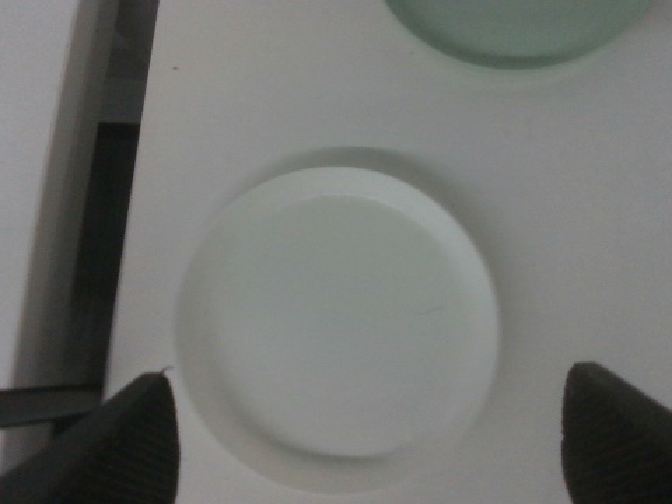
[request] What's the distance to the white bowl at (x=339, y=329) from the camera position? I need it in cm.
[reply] Approximately 37.3 centimeters
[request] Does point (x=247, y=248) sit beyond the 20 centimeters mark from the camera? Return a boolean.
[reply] True
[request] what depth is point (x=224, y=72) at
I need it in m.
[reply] Approximately 0.423 meters
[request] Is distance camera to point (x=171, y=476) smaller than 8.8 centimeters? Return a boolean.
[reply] False
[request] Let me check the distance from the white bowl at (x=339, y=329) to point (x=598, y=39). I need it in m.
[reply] Approximately 0.247 meters
